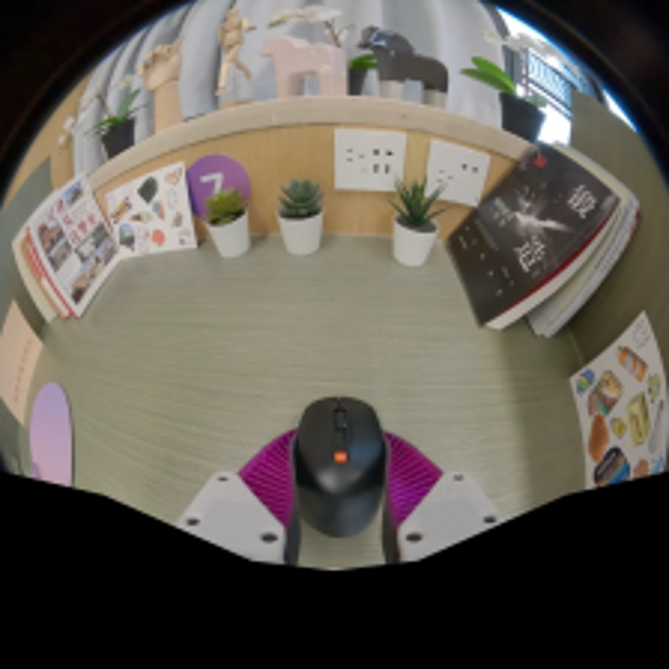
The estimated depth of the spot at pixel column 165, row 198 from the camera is 30.6cm.
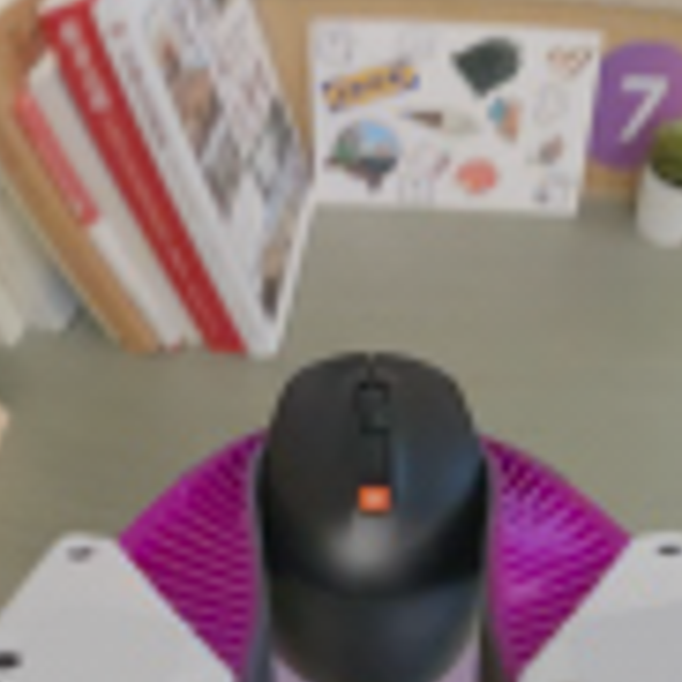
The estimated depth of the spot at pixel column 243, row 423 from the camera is 40.0cm.
